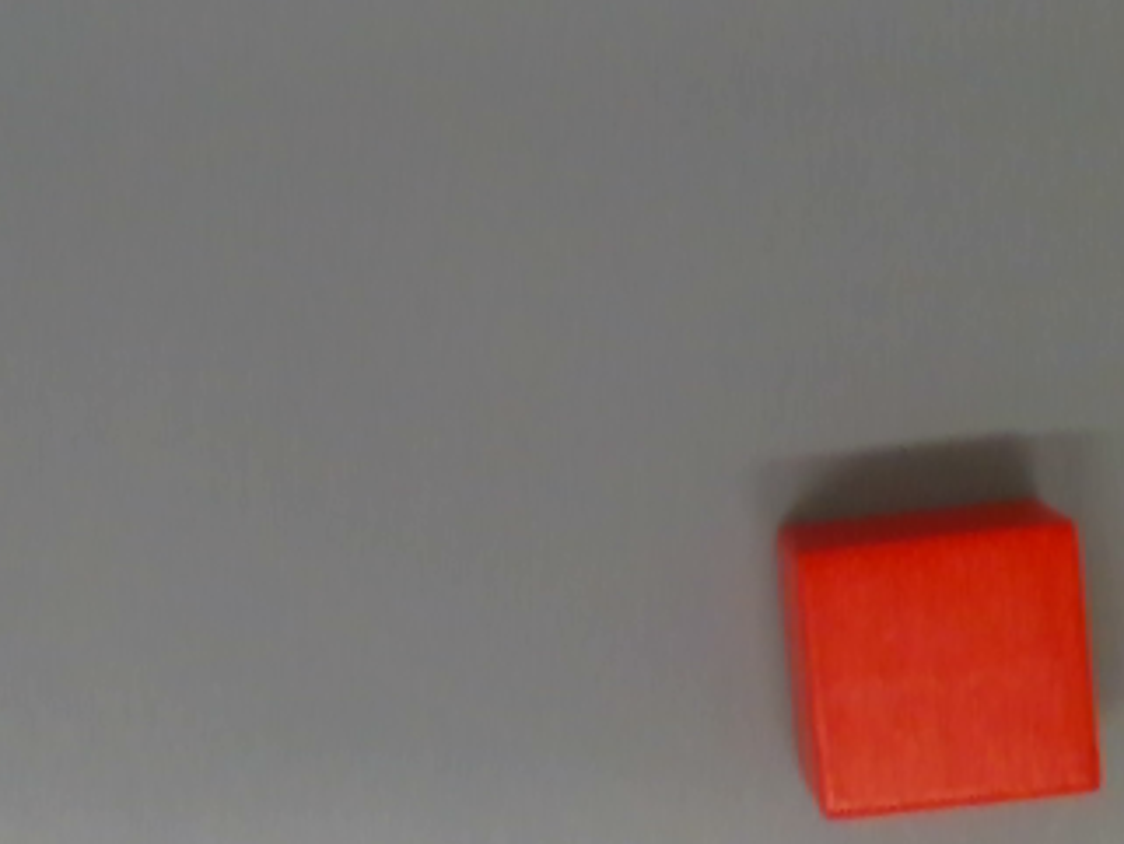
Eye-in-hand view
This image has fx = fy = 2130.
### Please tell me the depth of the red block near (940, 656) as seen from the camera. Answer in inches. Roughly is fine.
Looks like 13 in.

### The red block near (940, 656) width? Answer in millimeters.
Something like 48 mm.

